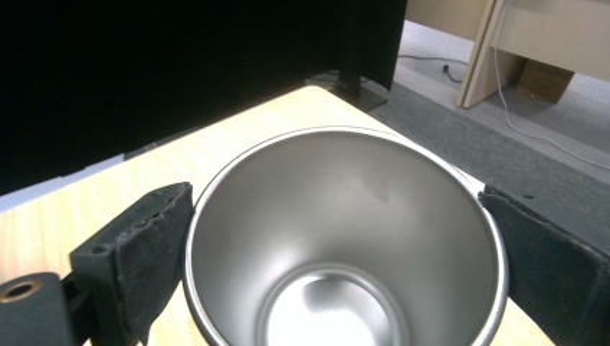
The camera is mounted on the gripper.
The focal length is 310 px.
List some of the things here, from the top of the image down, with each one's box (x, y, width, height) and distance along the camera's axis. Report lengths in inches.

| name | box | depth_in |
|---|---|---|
| black monitor | [0, 0, 406, 195] | 32.8 |
| wooden desk | [456, 0, 154, 108] | 45.8 |
| brown cardboard box | [516, 59, 58, 45] | 62.6 |
| wooden desk | [0, 86, 552, 260] | 14.7 |

